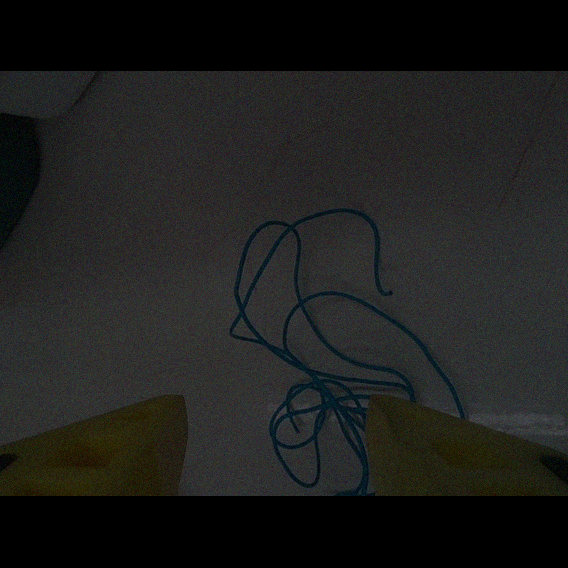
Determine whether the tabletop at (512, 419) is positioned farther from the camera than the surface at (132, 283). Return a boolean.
false
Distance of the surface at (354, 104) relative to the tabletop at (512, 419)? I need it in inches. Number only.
6.1
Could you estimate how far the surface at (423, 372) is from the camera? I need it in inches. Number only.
7.2
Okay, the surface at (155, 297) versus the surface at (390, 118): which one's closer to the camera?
surface at (390, 118)
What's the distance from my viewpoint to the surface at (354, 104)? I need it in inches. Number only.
7.0
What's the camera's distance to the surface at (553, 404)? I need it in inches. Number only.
6.3
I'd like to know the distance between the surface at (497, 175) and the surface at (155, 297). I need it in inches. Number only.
7.9
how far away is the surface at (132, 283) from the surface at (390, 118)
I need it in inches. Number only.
7.4
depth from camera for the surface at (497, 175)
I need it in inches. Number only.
6.2
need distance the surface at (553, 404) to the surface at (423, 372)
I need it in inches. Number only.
2.0
